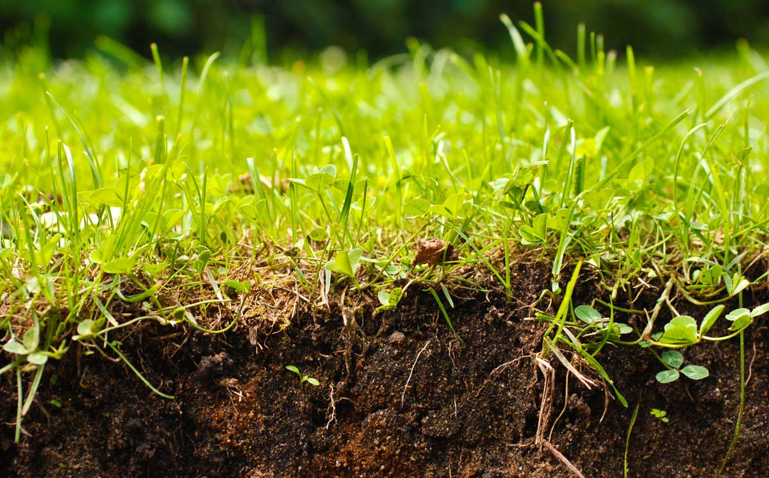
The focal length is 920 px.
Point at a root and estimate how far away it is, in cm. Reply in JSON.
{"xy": [545, 400], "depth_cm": 39.4}
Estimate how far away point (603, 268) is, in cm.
41.4
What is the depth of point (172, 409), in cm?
38.7
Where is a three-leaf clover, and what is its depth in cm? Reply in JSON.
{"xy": [676, 370], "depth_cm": 40.0}
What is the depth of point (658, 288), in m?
0.413
